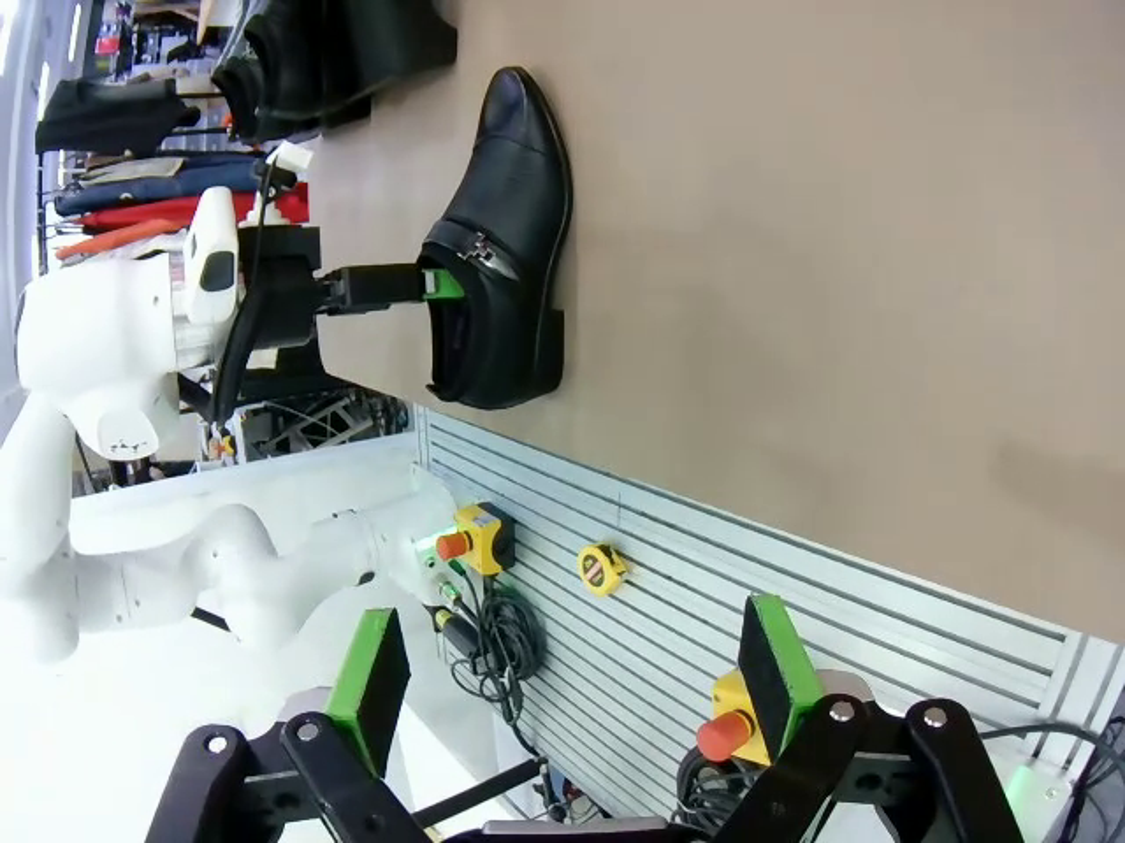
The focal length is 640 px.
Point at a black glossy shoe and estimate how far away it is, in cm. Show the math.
Pixel: (498, 237)
Endpoints: (429, 234), (562, 242)
Size in the image = √((562 − 429)² + (242 − 234)²) = 133 px
Real size ≈ 10.2 cm
Depth = focal length × real size ÷ size in the image = 640 × 10.2 ÷ 133 = 49.1 cm
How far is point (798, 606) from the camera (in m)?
0.528
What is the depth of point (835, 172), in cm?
29.4
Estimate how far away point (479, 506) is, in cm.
93.0
